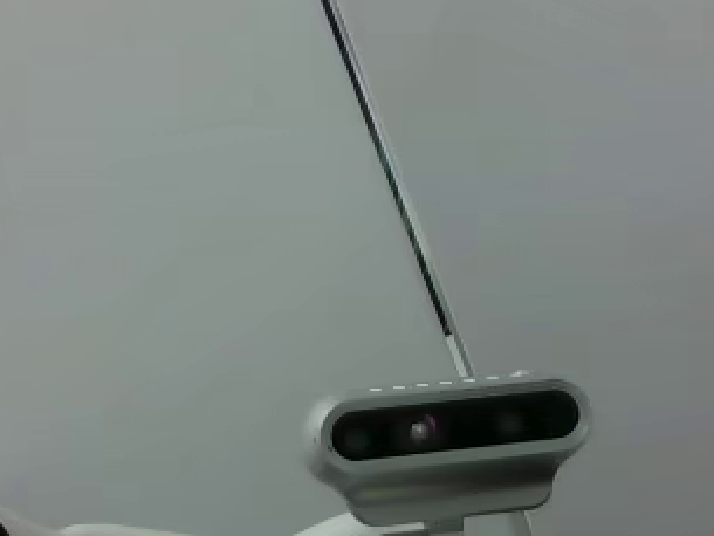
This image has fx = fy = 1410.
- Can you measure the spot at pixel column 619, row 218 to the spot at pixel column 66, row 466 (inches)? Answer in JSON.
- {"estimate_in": 12.0}
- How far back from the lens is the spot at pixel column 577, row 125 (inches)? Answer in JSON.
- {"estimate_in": 28.6}
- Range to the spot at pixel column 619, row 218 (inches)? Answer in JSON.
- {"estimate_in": 28.1}
